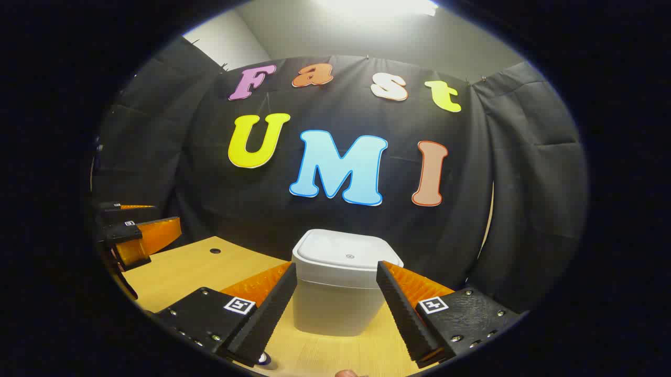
greater camera distance (the surface at (446, 92), the white desktop bin at (340, 292)) - The surface at (446, 92)
the surface at (373, 270) depth value - 8.7 in
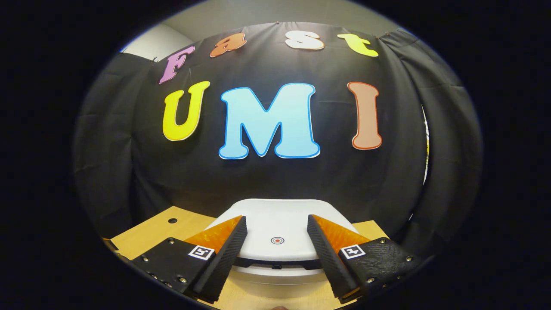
greater camera distance (the surface at (291, 58), the surface at (197, 192)) - The surface at (197, 192)
the surface at (228, 258) depth value - 2.9 in
